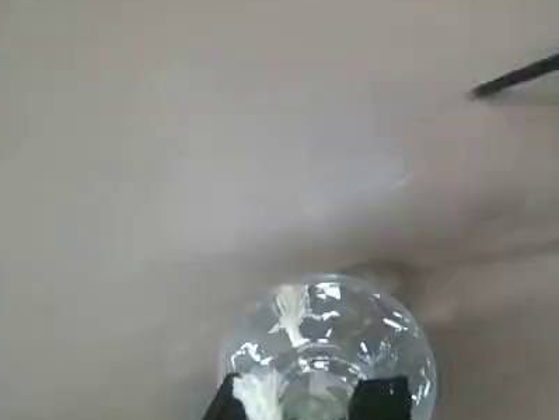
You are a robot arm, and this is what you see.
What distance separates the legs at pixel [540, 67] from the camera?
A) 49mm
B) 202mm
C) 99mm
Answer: B
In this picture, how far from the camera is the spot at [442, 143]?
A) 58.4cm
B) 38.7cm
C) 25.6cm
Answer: C
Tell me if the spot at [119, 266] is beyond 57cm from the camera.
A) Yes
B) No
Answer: B
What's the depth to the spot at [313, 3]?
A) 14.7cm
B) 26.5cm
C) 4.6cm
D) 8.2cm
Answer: B
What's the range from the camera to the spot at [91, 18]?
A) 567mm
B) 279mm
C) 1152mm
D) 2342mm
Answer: B
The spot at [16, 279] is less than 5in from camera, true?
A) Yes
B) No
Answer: B
